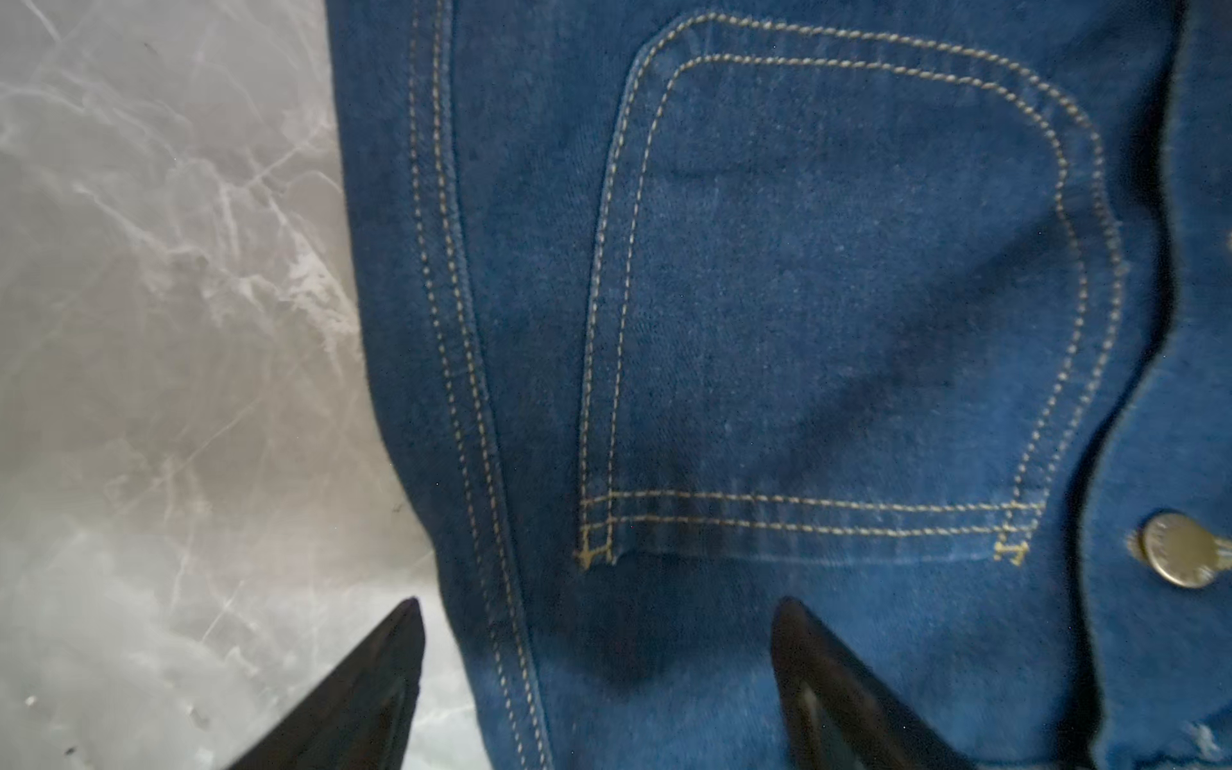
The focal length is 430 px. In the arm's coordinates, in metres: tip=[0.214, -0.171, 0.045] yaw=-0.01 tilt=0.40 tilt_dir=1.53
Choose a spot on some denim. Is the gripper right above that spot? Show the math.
Denim: pixel (799, 300)
Where the gripper would land: (595, 567)
Error right in the picture ~ 0.050 m
Error up in the picture ~ 0.068 m
Picture right, in the arm's axes = (cos(yaw), sin(yaw)) = (cos(-0.01), sin(-0.01)) = (1.000, -0.010)
Picture up, in the arm's axes = (-sin(yaw), cos(yaw)) = (0.010, 1.000)
Move = error right * picture right + error up * picture up = 0.050 * (1.000, -0.010) + 0.068 * (0.010, 1.000) = (0.051, 0.068) m
Goal = tip + move = (0.214, -0.171) + (0.051, 0.068) = (0.265, -0.103) m
Length of the move = sqrt(0.051**2 + 0.068**2) = 0.085 m
Lined up (within 0.02 m)? 0.085 >= 0.02, so no
